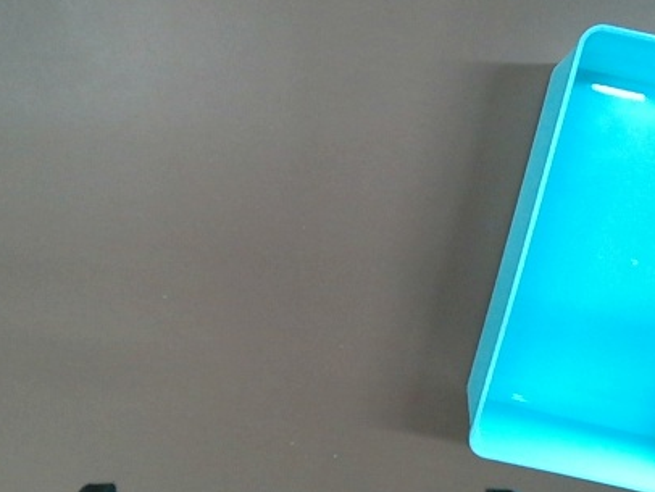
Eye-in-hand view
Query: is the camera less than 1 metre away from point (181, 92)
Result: yes
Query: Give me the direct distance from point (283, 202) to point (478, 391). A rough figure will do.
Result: about 0.23 metres
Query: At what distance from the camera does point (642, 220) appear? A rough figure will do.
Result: about 0.53 metres
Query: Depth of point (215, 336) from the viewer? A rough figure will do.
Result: about 0.58 metres
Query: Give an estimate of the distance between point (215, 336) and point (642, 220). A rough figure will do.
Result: about 0.39 metres
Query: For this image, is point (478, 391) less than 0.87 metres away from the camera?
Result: yes
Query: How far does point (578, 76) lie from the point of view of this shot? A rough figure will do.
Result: about 0.52 metres
